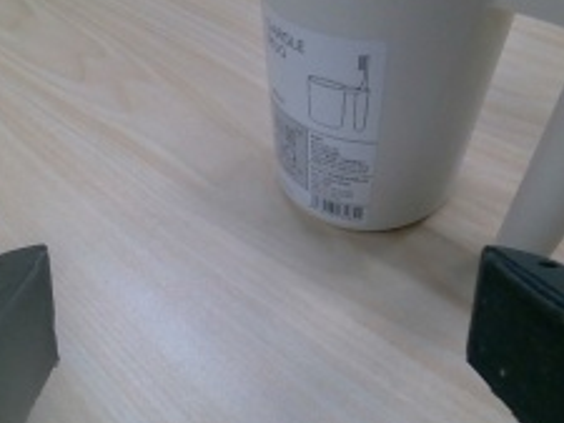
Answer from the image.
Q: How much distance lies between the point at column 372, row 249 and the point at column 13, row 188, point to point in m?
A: around 0.156 m
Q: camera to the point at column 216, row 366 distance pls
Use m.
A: around 0.176 m
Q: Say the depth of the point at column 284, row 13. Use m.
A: around 0.154 m
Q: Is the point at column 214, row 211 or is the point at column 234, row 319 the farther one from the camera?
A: the point at column 214, row 211
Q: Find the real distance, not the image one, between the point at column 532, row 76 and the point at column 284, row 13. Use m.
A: around 0.164 m
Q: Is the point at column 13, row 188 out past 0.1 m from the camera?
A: yes
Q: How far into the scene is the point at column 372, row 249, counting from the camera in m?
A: around 0.207 m
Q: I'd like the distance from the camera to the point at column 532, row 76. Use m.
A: around 0.271 m
